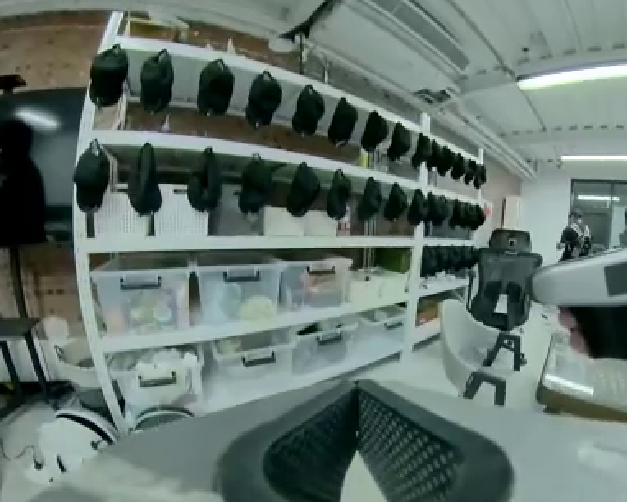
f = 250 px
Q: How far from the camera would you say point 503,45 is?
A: 1.36 metres
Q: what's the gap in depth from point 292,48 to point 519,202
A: 1.98 metres
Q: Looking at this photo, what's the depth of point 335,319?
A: 1.56 metres
